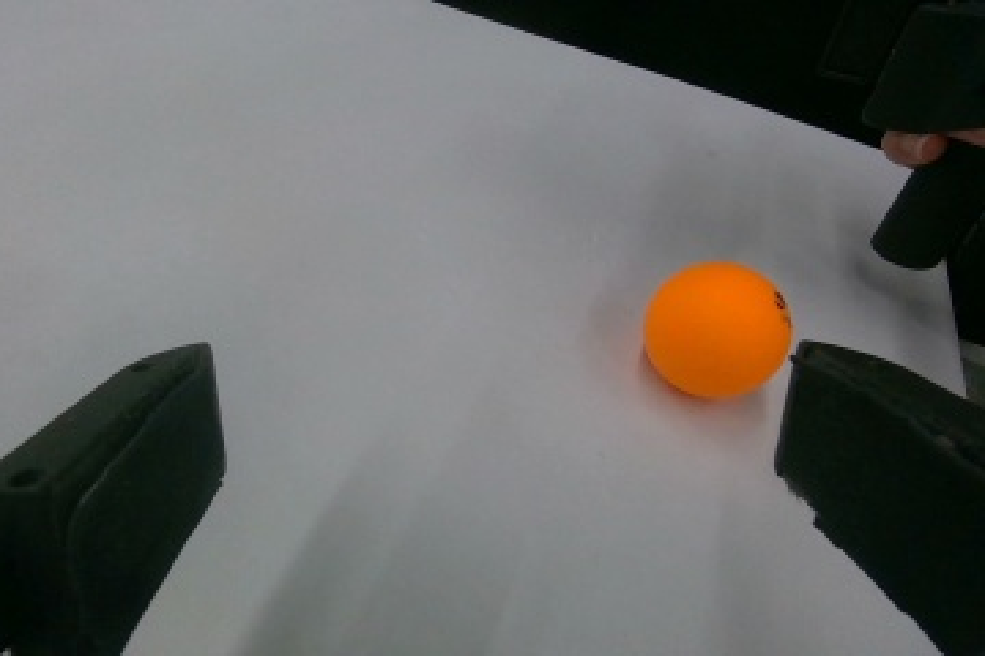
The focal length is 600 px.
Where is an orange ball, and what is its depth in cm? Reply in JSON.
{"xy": [718, 323], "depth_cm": 16.2}
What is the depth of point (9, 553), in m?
0.057
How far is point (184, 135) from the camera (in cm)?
24.6
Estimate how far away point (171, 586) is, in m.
0.125
